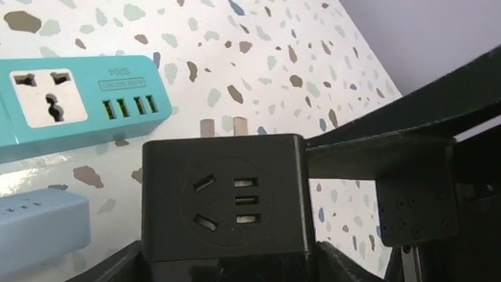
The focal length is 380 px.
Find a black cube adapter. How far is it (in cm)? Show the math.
Pixel: (228, 233)
Edge pixels: (143, 227), (311, 219)
Apparent size = √((311 − 143)² + (227 − 219)²) = 168 px
True size ≈ 5.7 cm
Distance from the camera = focal length × true size ÷ apparent size = 380 × 5.7 ÷ 168 = 12.9 cm
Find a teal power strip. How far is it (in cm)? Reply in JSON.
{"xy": [6, 110], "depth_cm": 19.7}
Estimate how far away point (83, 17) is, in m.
0.273
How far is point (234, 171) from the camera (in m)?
0.130
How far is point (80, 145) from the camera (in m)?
0.243
